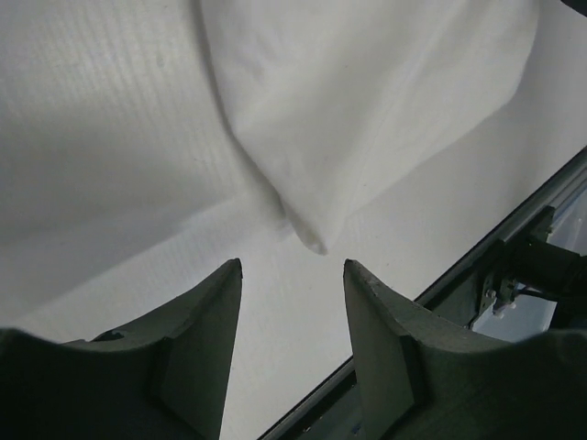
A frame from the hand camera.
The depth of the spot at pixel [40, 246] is 5.1 inches.
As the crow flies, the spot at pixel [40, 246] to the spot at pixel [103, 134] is 1.8 inches.
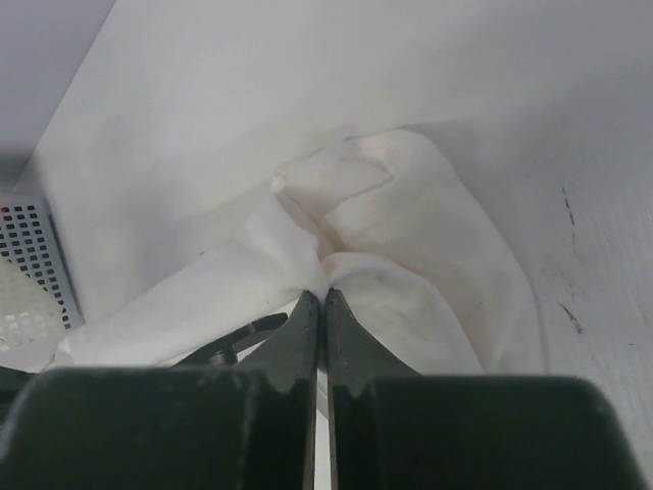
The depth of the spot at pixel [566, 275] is 5.8 inches.
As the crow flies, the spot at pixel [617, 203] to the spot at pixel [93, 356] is 9.5 inches.
